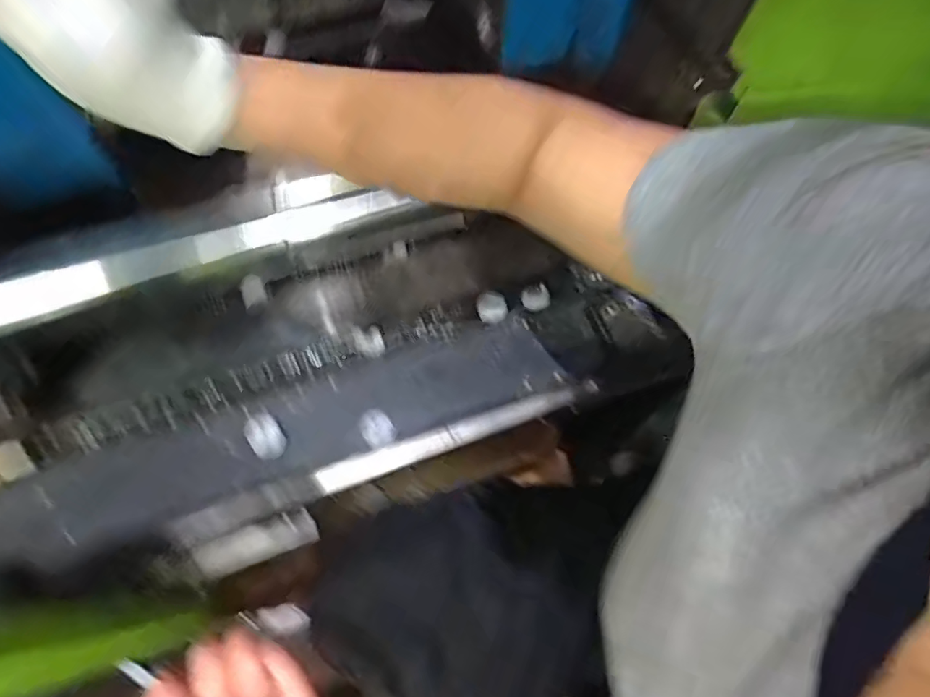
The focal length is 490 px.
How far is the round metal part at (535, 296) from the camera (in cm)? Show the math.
Opposite edges: (520, 297), (550, 297)
Actual size ≈ 3.3 cm
Apparent size = 550 - 520 = 30 px
Depth = focal length × actual size / apparent size = 490 × 3.3 / 30 = 53.9 cm
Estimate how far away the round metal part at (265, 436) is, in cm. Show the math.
Opposite edges: (253, 415), (278, 457)
Actual size ≈ 4.7 cm
Apparent size = √((278 - 253)² + (457 - 415)²) = 49 px
Depth = focal length × actual size / apparent size = 490 × 4.7 / 49 = 47.0 cm
